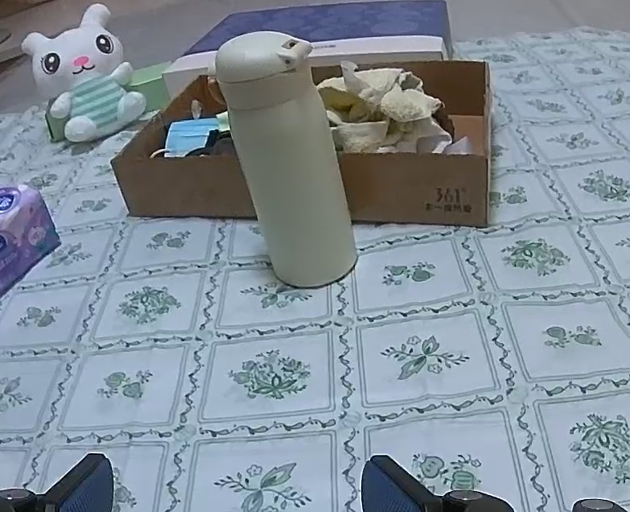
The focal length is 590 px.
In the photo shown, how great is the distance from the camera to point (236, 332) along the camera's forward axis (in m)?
0.42

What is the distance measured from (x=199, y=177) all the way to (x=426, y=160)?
0.20 m

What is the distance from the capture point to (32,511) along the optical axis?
85 mm

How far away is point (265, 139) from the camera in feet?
1.29

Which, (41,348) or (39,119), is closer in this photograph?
(41,348)

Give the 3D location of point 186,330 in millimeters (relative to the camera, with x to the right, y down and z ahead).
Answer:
(-94, 54, 430)

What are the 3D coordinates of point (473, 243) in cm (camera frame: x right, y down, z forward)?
(12.5, -1.1, 46.4)

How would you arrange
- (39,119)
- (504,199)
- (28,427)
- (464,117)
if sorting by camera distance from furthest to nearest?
(39,119) → (464,117) → (504,199) → (28,427)

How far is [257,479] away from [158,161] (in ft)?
1.03

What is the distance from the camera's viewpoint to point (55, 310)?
47.1 centimetres

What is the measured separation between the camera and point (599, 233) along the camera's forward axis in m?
0.46

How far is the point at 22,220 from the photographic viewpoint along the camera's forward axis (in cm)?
51.0

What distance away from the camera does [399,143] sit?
54.3 centimetres

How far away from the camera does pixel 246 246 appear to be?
0.51 metres

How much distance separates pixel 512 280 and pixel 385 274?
0.10 m

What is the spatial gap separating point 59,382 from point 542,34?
84.1 cm

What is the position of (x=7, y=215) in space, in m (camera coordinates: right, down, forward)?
(-0.276, -0.042, 0.496)

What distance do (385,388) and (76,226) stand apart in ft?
1.24

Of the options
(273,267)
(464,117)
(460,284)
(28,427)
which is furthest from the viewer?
(464,117)

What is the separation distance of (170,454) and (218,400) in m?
0.05

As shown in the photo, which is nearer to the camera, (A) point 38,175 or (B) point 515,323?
(B) point 515,323

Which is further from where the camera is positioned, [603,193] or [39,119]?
[39,119]

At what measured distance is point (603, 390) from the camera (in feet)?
1.08
